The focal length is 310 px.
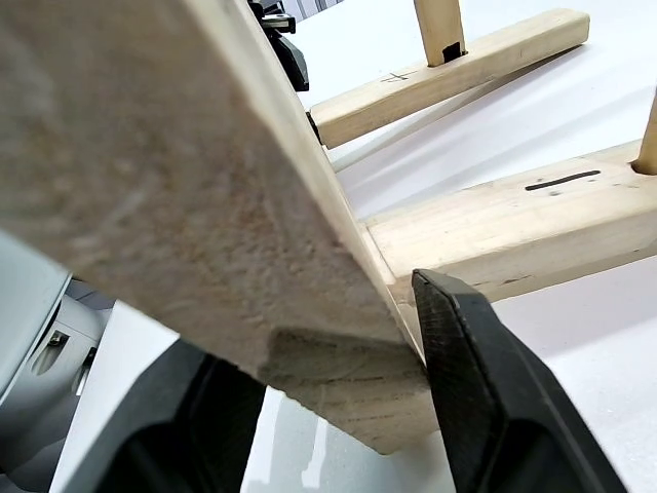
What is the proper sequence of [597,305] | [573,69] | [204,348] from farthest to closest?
[573,69], [597,305], [204,348]

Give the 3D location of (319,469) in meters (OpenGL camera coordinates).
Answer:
(-0.008, -0.074, -0.112)

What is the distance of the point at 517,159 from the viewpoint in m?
0.180

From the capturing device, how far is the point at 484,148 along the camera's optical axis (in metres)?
0.199

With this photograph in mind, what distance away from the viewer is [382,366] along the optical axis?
7.4 centimetres

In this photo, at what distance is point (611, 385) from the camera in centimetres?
10.0

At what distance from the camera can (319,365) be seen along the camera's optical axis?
68mm

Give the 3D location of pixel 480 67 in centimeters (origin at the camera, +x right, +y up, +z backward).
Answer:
(10.5, 14.7, -23.6)

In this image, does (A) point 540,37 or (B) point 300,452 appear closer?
(B) point 300,452

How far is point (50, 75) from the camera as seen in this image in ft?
0.104

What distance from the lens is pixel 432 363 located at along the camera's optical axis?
0.082m

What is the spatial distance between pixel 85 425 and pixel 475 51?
367mm

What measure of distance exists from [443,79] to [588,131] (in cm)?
11.0

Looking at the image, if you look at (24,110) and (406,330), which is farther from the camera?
(406,330)

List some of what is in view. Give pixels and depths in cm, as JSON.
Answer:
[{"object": "short dark dash", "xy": [563, 180], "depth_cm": 13.1}]

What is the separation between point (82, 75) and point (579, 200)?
0.487 ft

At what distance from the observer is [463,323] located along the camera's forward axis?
0.214 feet

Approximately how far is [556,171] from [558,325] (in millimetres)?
69
